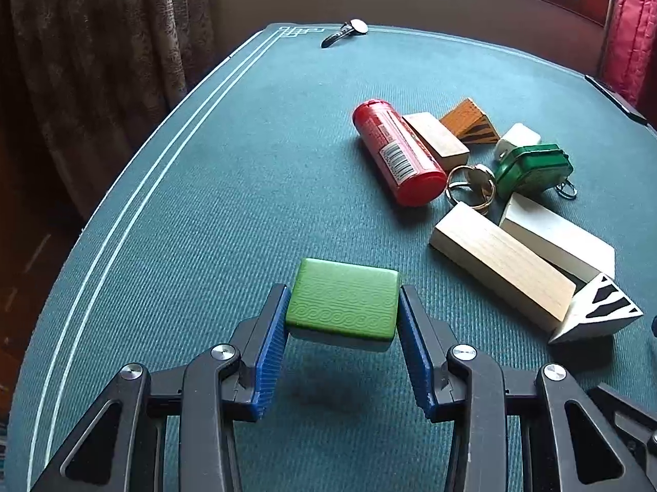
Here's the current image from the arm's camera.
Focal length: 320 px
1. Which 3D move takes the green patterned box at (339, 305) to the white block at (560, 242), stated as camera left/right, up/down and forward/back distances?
134 millimeters right, 12 millimeters up, 55 millimeters forward
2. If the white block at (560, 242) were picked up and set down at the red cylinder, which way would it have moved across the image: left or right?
Left
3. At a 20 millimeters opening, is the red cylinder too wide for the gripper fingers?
Yep
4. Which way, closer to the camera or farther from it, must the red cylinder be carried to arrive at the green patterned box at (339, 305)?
Closer
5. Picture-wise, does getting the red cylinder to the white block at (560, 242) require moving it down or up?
Down
